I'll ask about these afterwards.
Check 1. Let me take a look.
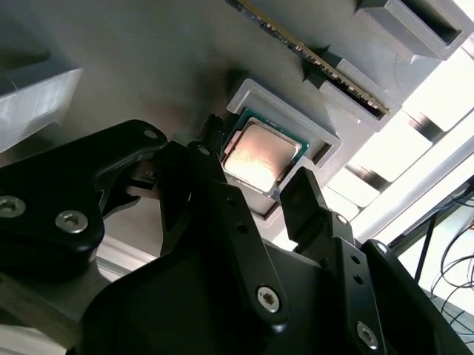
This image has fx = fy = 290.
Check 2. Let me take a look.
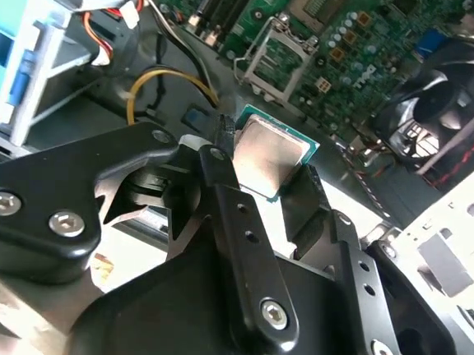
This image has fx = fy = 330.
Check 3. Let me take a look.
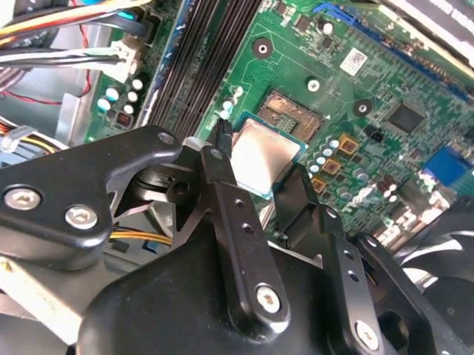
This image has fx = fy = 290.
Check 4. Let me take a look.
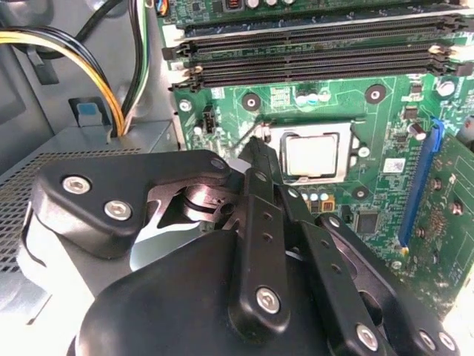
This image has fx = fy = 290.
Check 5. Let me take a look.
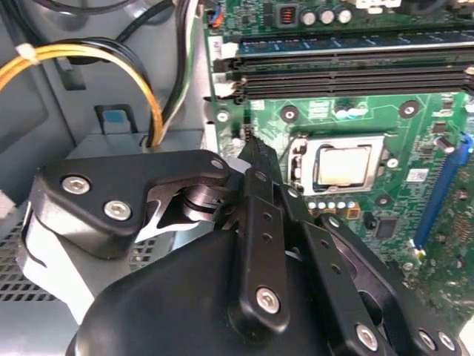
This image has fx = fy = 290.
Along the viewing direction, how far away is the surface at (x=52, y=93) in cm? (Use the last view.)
19.7

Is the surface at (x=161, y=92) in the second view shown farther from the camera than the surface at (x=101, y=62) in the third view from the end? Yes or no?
yes

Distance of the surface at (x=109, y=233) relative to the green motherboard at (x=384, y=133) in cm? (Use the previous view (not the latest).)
17.9

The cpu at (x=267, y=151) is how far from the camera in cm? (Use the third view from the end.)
15.2

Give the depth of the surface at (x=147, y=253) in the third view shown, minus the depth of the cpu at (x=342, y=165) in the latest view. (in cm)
8.1

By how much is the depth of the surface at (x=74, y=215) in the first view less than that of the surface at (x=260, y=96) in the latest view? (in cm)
11.1

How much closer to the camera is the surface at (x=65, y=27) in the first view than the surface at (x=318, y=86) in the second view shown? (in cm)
19.1

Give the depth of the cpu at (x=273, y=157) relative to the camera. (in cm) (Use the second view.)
15.0

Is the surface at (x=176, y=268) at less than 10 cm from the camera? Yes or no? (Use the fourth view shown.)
yes

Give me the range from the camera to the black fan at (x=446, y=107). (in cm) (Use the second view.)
22.4

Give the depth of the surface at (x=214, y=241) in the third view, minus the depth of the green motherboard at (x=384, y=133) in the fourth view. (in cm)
-10.8

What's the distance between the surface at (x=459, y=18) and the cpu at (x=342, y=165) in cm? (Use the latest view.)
10.1

